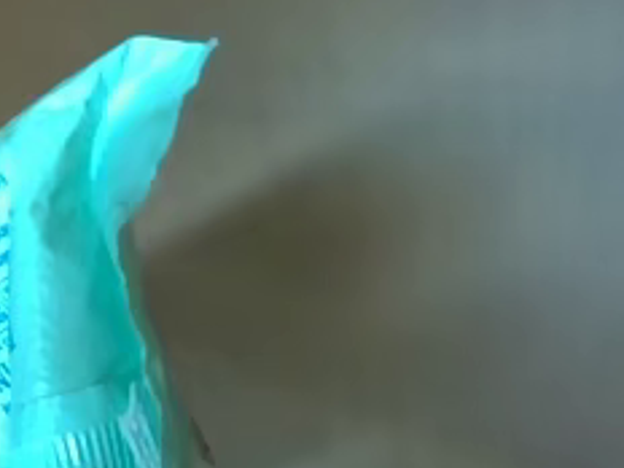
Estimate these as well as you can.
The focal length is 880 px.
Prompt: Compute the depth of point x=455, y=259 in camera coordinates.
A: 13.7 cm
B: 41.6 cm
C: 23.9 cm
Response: C: 23.9 cm

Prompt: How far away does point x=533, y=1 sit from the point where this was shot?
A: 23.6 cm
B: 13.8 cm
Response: A: 23.6 cm

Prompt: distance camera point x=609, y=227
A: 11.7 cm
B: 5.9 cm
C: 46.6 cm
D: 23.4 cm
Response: D: 23.4 cm

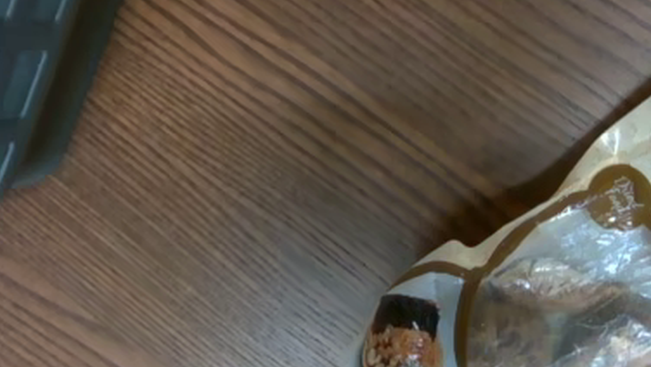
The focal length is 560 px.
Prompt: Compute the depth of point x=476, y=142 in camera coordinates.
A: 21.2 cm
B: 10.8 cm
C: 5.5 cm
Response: A: 21.2 cm

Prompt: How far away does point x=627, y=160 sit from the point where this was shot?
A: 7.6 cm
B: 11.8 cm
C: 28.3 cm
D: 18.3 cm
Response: D: 18.3 cm

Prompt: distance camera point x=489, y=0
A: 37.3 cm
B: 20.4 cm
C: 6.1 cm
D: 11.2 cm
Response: B: 20.4 cm

